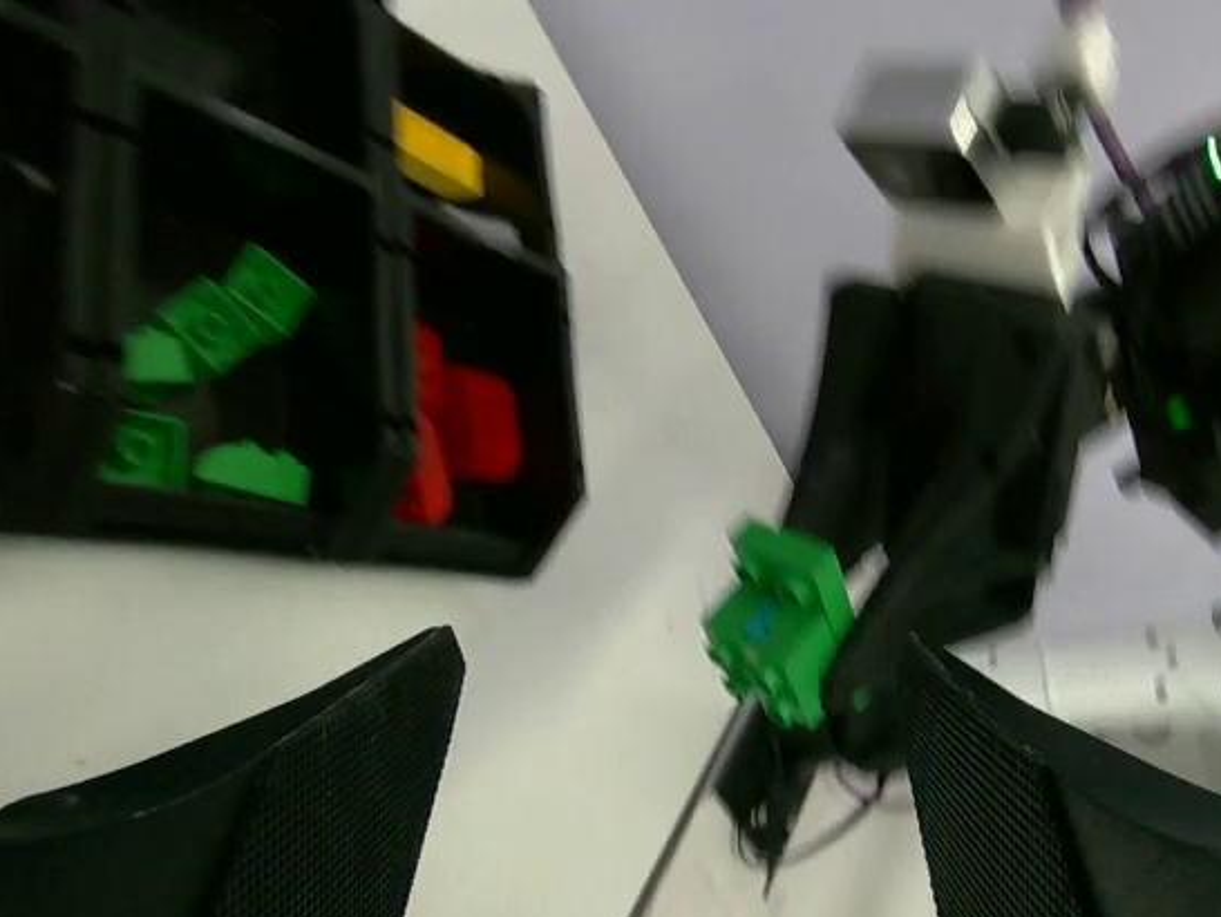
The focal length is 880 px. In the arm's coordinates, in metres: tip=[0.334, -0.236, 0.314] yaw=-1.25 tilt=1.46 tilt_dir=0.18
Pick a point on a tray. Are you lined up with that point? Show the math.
Tray: pixel (392, 291)
Spot straight below the gripper: (47, 837)
Error right in the image ≈ 0.034 m
Error up in the image ≈ 0.243 m
Image right, in the arm's axes = (cos(yaw), sin(yaw)) = (cos(-1.25), sin(-1.25)) = (0.315, -0.949)
Image up, in the arm's axes = (-sin(yaw), cos(yaw)) = (0.949, 0.315)
Move = error right × image right + error up × image up = 0.034 × (0.315, -0.949) + 0.243 × (0.949, 0.315) = (0.241, 0.044) m
Target = tip + move = (0.334, -0.236) + (0.241, 0.044) = (0.575, -0.192) m
Distance to move = √(0.241² + 0.044²) = 0.245 m
Lined up (within 0.02 m)? 0.245 ≥ 0.02, so no
